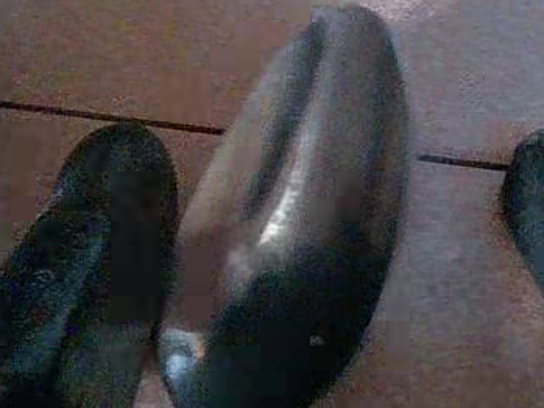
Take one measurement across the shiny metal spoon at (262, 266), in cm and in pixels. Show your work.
True span ≈ 2.8 cm
Edges: (179, 249), (380, 292)
Apparent span = √((380 − 179)² + (292 − 249)²) = 206 px
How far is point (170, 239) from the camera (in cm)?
10.0
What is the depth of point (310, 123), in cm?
8.5
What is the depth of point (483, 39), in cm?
14.2
